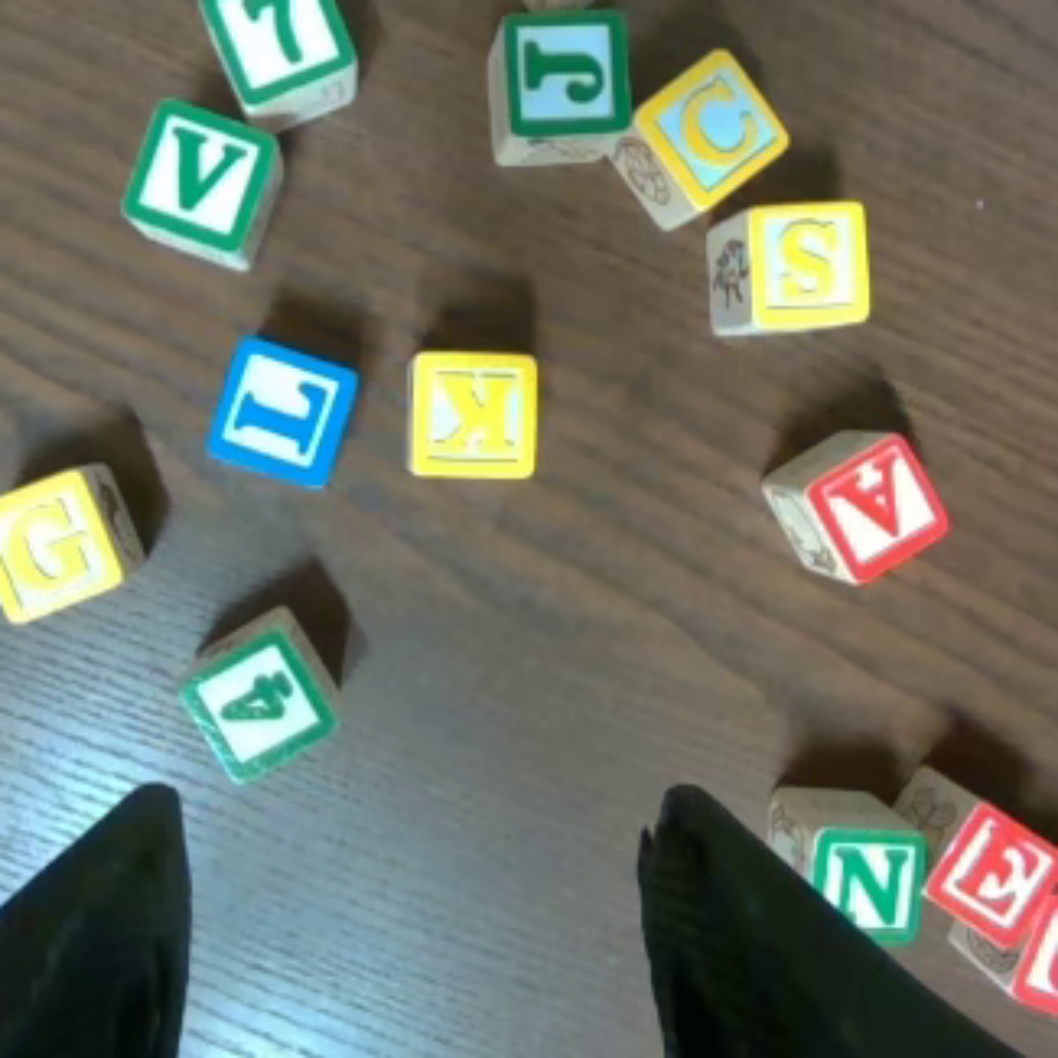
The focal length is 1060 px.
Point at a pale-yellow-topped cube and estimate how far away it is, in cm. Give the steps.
Position in the image: (56, 538)
Endpoints: (33, 483), (81, 601)
Size in the image = sqrt((81 - 33)^2 + (601 - 483)^2) = 127 px
Actual size ≈ 3.0 cm
Depth = focal length * actual size / size in the image = 1060 * 3.0 / 127 = 25.0 cm
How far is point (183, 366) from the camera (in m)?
0.283
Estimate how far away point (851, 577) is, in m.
0.267
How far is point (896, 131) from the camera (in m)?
0.291
